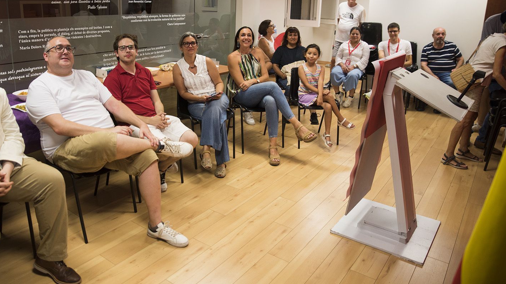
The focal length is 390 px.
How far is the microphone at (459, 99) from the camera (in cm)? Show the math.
Edge pixels: (478, 70), (458, 107)
True span parallel to the image plane ≈ 22.2 cm
Apparent span = √((478 - 458)² + (107 - 70)²) = 42 px
Distance = focal length · true span / apparent span = 390 · 22.2 / 42 = 206.1 cm
